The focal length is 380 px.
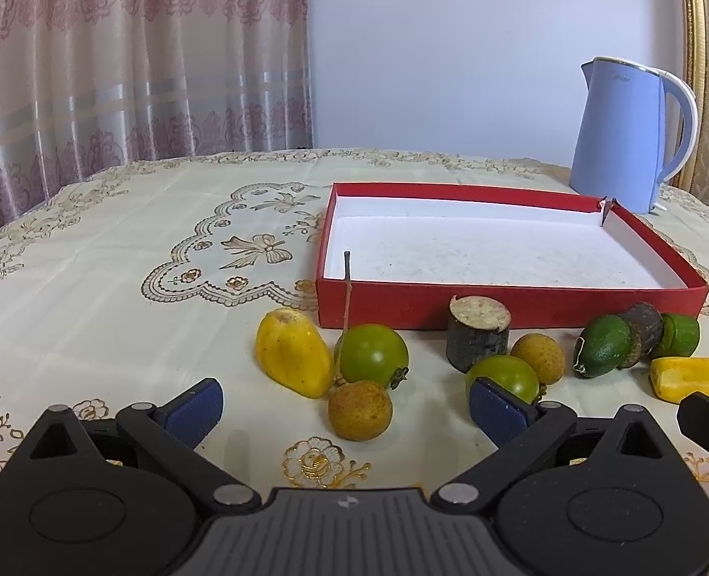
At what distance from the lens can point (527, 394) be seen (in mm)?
154

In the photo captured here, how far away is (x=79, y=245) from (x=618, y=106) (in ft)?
2.366

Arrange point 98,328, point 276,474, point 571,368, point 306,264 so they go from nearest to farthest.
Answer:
point 276,474
point 571,368
point 98,328
point 306,264

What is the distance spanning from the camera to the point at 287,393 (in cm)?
18.3

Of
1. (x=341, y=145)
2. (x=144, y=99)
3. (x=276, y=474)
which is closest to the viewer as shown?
(x=276, y=474)

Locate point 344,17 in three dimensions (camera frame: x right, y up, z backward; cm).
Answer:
(-3.1, 94.4, -110.1)

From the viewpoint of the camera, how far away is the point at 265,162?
59.5cm

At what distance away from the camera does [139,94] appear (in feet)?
2.607

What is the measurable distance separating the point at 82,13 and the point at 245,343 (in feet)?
3.138

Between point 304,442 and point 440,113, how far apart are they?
1.235m

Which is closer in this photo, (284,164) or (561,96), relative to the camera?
(284,164)

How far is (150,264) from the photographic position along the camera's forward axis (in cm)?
30.1

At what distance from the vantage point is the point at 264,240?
1.111ft

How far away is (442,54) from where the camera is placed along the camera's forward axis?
1058 mm

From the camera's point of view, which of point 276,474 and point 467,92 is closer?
point 276,474

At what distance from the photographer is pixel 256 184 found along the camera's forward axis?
491 millimetres

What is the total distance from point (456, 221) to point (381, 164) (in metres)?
0.247

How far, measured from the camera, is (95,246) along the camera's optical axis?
33.4 centimetres

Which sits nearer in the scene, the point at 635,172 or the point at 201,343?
the point at 201,343

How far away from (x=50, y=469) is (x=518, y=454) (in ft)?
0.320

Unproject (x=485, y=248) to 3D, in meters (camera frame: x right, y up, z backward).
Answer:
(0.114, 0.035, -0.322)

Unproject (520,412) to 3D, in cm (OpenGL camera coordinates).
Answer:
(4.7, -3.5, -9.7)

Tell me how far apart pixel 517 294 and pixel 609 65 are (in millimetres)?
472
